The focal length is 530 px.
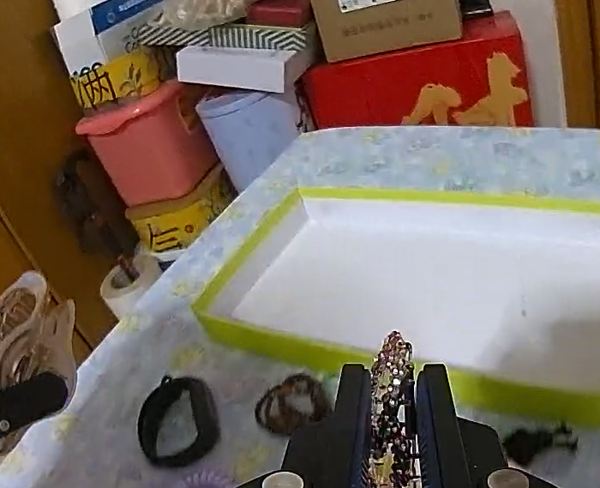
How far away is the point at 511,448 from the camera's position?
0.756ft

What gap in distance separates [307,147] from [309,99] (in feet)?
1.248

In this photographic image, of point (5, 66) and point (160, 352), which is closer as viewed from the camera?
point (160, 352)

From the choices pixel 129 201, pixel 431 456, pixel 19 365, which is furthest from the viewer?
pixel 129 201

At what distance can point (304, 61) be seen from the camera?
34.80 inches

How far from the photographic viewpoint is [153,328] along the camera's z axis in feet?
1.379

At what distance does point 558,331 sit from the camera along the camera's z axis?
0.908ft

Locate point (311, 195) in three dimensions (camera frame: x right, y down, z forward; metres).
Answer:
(0.010, -0.041, 0.447)

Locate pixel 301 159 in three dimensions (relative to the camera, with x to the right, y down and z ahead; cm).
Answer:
(0.0, -9.3, 57.4)

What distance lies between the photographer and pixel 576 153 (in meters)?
0.411

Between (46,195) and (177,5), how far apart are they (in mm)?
422

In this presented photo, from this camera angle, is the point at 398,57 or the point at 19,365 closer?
the point at 19,365

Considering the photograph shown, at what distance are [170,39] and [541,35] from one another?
710 mm

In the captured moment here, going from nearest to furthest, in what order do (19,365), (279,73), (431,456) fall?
(431,456), (19,365), (279,73)

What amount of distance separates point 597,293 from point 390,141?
29.9cm

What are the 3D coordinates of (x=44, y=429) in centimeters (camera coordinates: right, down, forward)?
(-20.8, 14.3, 36.6)

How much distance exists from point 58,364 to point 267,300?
19.2 centimetres

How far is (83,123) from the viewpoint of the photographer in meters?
0.957

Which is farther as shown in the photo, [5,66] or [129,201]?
[129,201]

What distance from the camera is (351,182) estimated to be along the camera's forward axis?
19.56 inches

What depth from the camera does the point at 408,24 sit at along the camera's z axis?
32.47 inches

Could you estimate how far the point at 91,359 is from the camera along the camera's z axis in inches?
16.32

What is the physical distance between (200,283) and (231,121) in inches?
20.36
